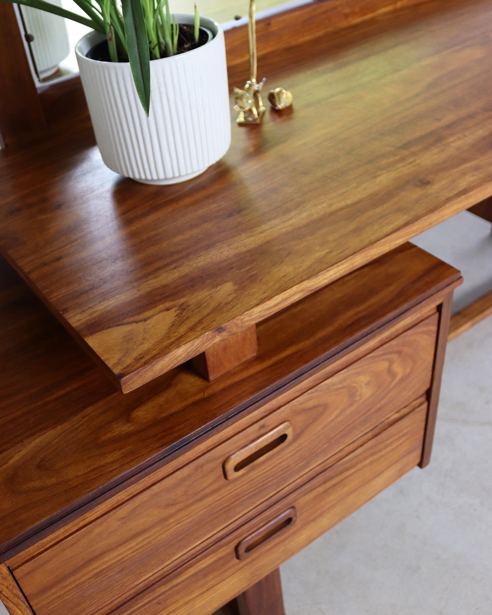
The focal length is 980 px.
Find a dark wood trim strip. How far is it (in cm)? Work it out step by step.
Pixel: (436, 378)
Endpoints: (424, 466), (449, 291)
Size in the image = sqrt((449 - 424)^2 + (466 - 291)^2) = 177 px
Physical size: about 19.2 cm
Depth = focal length * physical size / size in the image = 980 * 19.2 / 177 = 106.3 cm
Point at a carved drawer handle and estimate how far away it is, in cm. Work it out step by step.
Pixel: (256, 450)
Endpoints: (224, 473), (291, 426)
Size in the image = sqrt((291 - 224)^2 + (473 - 426)^2) = 82 px
Physical size: about 7.7 cm
Depth = focal length * physical size / size in the image = 980 * 7.7 / 82 = 92.0 cm
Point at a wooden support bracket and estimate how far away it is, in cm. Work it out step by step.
Pixel: (227, 354)
Endpoints: (197, 371), (256, 336)
Size in the image = sqrt((256 - 197)^2 + (371 - 336)^2) = 69 px
Physical size: about 6.1 cm
Depth = focal length * physical size / size in the image = 980 * 6.1 / 69 = 86.6 cm
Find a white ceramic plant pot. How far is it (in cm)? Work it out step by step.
Pixel: (170, 115)
Endpoints: (92, 120), (228, 100)
Size in the image = sqrt((228 - 92)^2 + (120 - 100)^2) = 137 px
Physical size: about 12.9 cm
Depth = focal length * physical size / size in the image = 980 * 12.9 / 137 = 92.3 cm
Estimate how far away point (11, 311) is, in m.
0.977
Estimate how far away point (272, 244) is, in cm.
86.9
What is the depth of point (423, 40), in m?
1.191
